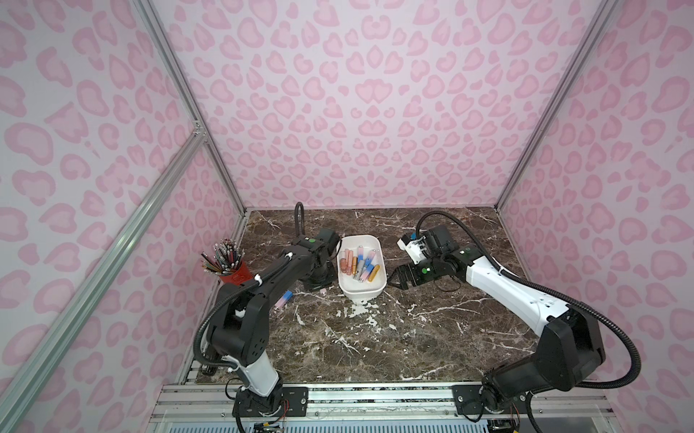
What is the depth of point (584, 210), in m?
0.83
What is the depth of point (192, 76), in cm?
84.6
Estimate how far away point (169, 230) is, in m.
0.82
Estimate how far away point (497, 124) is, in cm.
97.9
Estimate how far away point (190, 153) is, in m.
0.86
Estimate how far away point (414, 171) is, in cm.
113.7
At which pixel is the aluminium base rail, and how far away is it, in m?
(179, 407), 0.748 m
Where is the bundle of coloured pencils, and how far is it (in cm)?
(227, 257), 88.6 cm
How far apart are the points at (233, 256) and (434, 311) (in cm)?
70.1
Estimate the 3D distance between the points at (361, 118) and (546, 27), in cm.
58.2
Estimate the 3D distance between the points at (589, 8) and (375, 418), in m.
1.25
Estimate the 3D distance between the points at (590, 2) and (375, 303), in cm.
105.0
